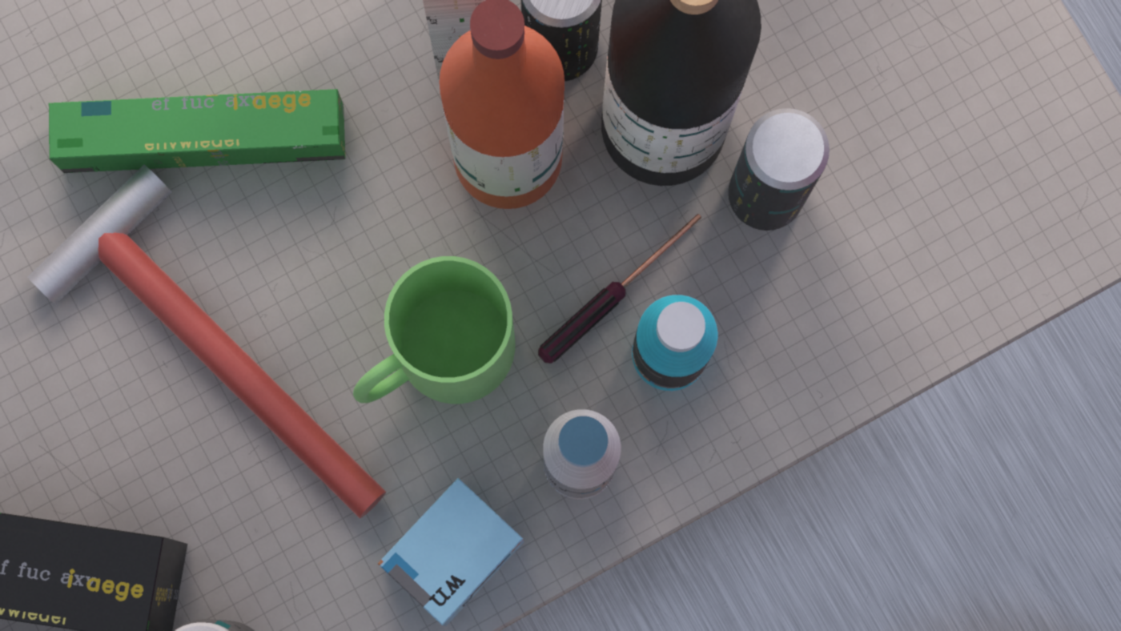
Input: Camera-to-box at <197, 130> range? [feet] Format: JSON
Output: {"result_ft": 4.5}
Input: Quick one: depth of the point at <423, 582>? [feet] Format: JSON
Output: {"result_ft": 4.3}
Input: How long would a straight line from the bottle at <674, 342> to the point at <1038, 349> be? [feet] Format: JSON
Output: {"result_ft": 3.1}
